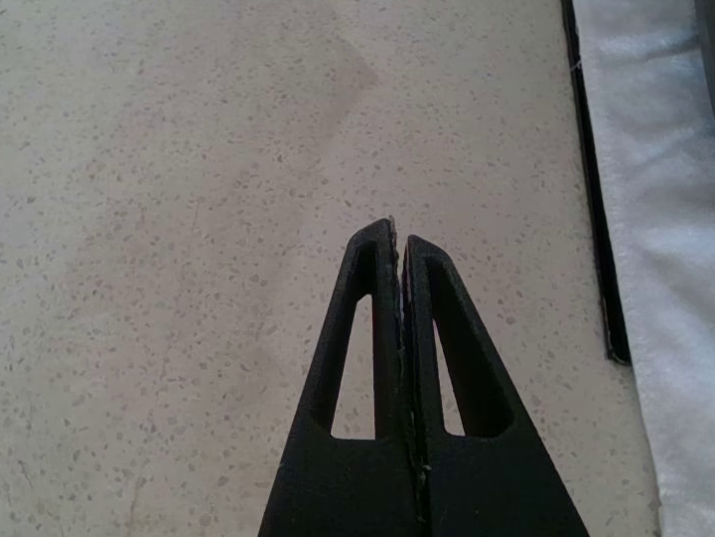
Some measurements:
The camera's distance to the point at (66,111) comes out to 33.8 cm.
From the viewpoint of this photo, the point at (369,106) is 35.4 cm away.
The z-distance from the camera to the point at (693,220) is 33.0 cm.
